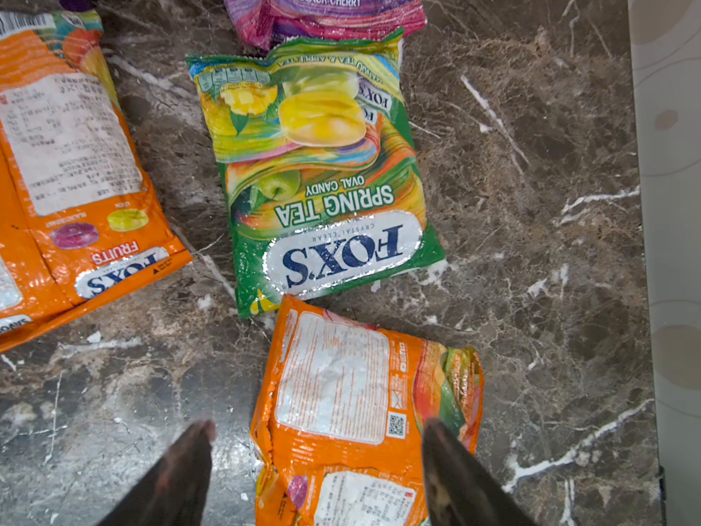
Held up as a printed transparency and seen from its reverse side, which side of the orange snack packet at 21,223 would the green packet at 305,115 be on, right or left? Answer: left
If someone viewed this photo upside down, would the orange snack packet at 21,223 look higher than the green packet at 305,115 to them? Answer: yes
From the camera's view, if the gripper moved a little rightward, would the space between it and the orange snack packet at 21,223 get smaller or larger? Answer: larger
